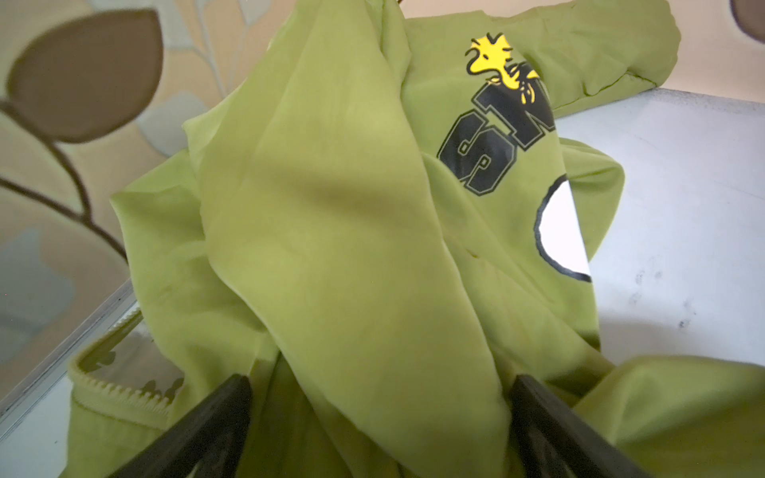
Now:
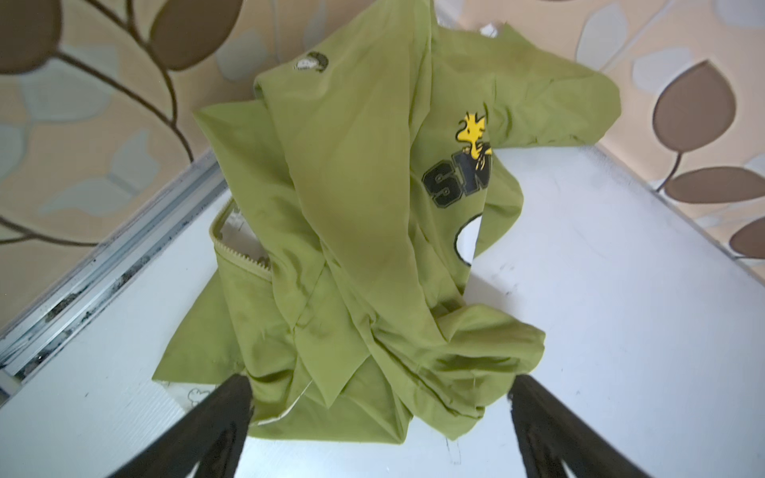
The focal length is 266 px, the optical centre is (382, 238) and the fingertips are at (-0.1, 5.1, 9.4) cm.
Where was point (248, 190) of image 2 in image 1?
[156, 266]
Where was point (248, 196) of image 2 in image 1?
[153, 275]
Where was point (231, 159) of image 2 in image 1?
[142, 234]
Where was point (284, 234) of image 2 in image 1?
[195, 315]
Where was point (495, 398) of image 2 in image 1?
out of view
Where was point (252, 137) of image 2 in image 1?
[180, 196]
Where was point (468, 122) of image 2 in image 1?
[480, 48]
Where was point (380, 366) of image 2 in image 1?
out of view
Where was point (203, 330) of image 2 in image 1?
out of view
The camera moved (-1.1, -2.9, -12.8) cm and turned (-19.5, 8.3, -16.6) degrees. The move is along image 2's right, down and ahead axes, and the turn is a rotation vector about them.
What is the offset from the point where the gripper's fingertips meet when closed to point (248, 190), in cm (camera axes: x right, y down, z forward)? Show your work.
Same point in image 1: (156, 266)
Lens distortion: small
Corrected for the turn = (156, 266) rotated by (19.5, -8.3, 16.6) degrees = (75, 83)
Disparity in x = 75 - 248 = -173 px
Pixels from centre = 75 - 382 = -307 px
Depth = (focal length · move right - pixels from centre · move ahead) / disparity = (266 · (-1.1) - (-307) · (-12.8)) / (-173) = (-292.6 - 3929.6) / (-173) = -4222.2 / (-173) = 24.4 cm
Right of the camera ≈ -12.3 cm
Down from the camera ≈ -4.2 cm
From the fingertips = (right, down, depth) - fingertips = (-12.3, -4.2, 24.4) - (-0.1, 5.1, 9.4) = (-12.2, -9.3, 15.0) cm
Between the fingers? no
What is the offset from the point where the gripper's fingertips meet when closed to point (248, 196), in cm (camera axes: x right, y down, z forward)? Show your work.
Same point in image 1: (153, 275)
Lens distortion: small
Corrected for the turn = (153, 275) rotated by (19.5, -8.3, 16.6) degrees = (71, 93)
Disparity in x = 71 - 248 = -177 px
Pixels from centre = 71 - 382 = -311 px
Depth = (focal length · move right - pixels from centre · move ahead) / disparity = (266 · (-1.1) - (-311) · (-12.8)) / (-177) = (-292.6 - 3980.8) / (-177) = -4273.4 / (-177) = 24.1 cm
Right of the camera ≈ -12.1 cm
Down from the camera ≈ -3.6 cm
From the fingertips = (right, down, depth) - fingertips = (-12.1, -3.6, 24.1) - (-0.1, 5.1, 9.4) = (-12.0, -8.7, 14.7) cm
Between the fingers? no
